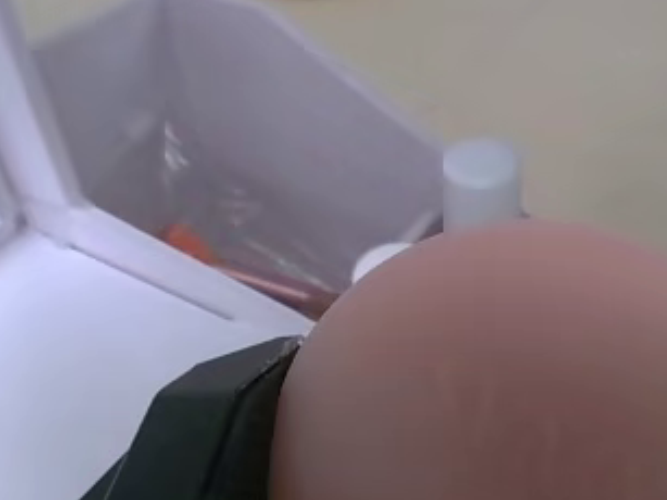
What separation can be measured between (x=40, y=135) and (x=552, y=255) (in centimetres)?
16.2

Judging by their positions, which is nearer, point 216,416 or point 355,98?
point 216,416

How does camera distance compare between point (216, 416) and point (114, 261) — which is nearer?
point (216, 416)

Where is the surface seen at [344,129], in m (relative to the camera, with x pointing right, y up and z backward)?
(0.004, 0.043, -0.314)

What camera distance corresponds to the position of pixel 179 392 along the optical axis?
0.08 m

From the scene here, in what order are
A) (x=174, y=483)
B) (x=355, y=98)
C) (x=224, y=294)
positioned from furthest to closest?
(x=355, y=98)
(x=224, y=294)
(x=174, y=483)

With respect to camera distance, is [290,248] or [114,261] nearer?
[114,261]

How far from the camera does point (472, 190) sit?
0.837ft

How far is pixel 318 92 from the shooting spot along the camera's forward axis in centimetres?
31.3

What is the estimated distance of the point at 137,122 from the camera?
13.59 inches

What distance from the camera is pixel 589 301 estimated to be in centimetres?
8.5

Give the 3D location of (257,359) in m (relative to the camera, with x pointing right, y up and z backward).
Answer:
(-0.008, -0.012, -0.092)

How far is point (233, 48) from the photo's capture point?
32.7 cm

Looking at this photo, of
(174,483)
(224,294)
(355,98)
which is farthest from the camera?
(355,98)

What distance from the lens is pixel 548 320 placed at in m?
0.08

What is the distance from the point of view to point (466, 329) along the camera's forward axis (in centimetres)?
8.5

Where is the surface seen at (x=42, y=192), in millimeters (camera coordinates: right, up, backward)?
(-73, 14, -229)

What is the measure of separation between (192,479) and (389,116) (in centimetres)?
24.0

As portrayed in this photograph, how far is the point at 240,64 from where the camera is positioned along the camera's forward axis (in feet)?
1.08

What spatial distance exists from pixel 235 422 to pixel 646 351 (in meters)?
0.04

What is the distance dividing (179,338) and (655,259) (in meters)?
0.15

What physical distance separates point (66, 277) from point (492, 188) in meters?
0.12

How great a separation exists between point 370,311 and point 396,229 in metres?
0.23
